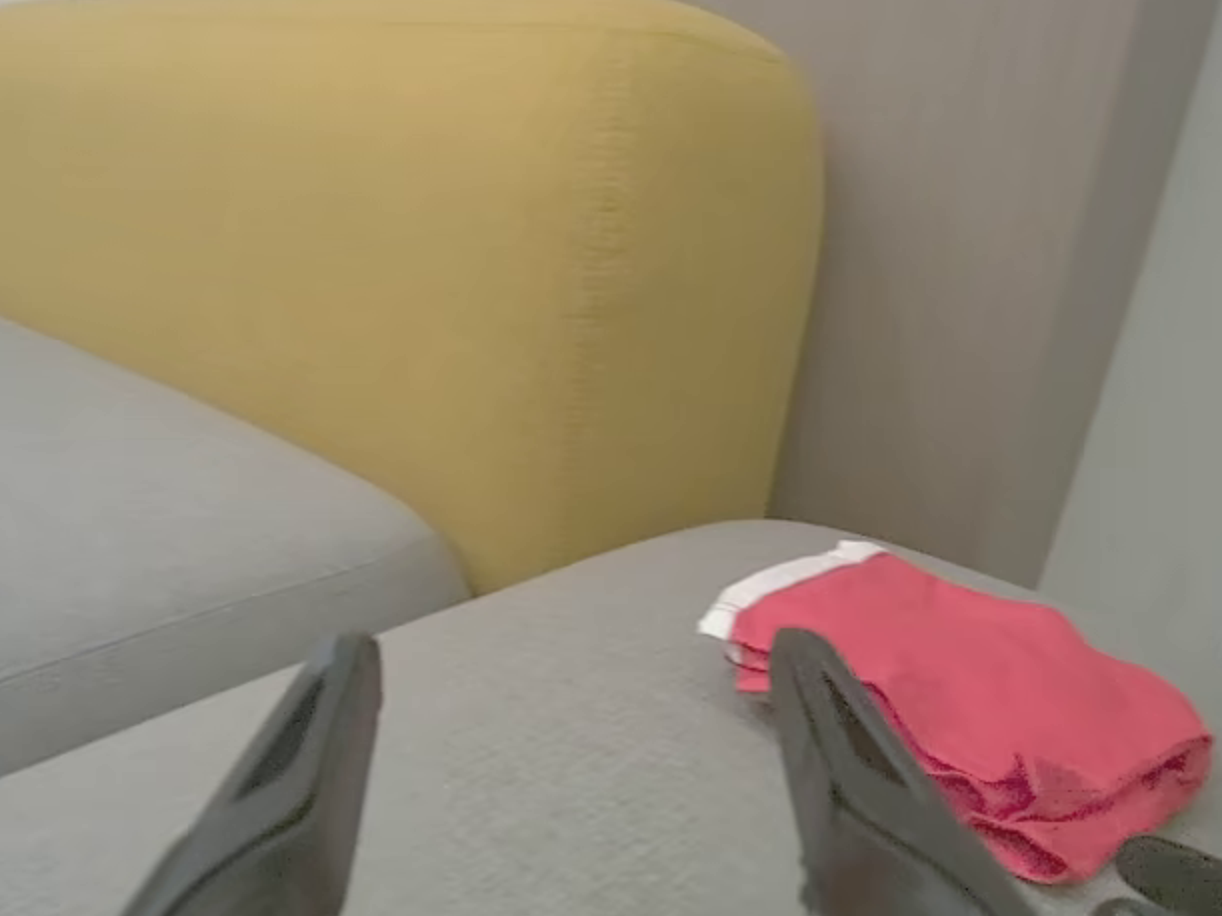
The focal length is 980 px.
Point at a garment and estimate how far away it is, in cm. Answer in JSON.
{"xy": [1057, 735], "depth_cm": 34.9}
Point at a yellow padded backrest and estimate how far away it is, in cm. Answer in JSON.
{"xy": [417, 215], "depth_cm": 66.9}
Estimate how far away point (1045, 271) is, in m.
0.697
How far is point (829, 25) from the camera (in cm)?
73.9
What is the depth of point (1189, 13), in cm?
70.1
